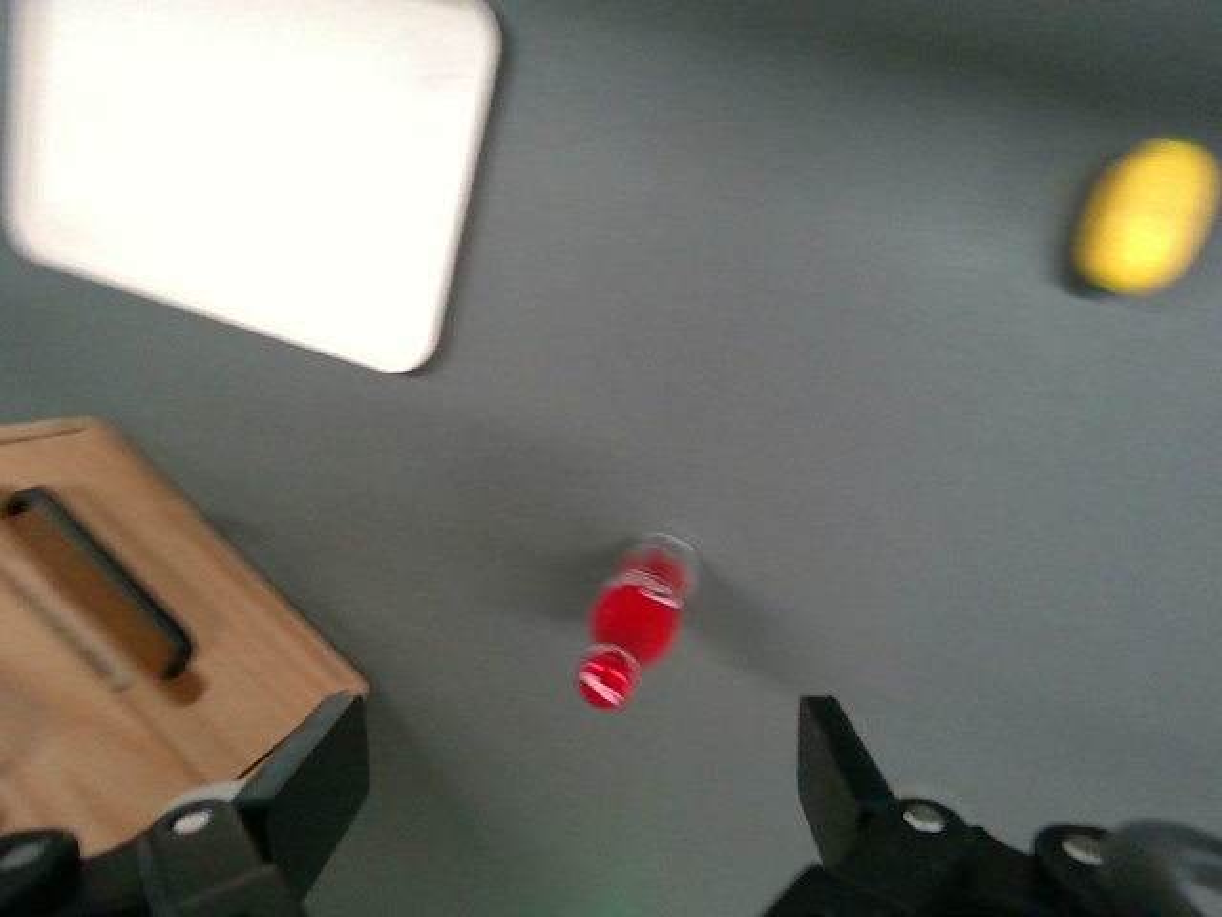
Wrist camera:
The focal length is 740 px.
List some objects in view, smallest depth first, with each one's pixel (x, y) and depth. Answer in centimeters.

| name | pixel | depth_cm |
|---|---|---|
| yellow lemon | [1148, 216] | 41.9 |
| red bottle | [634, 621] | 43.6 |
| wooden box | [144, 663] | 50.6 |
| white tray | [294, 170] | 55.6 |

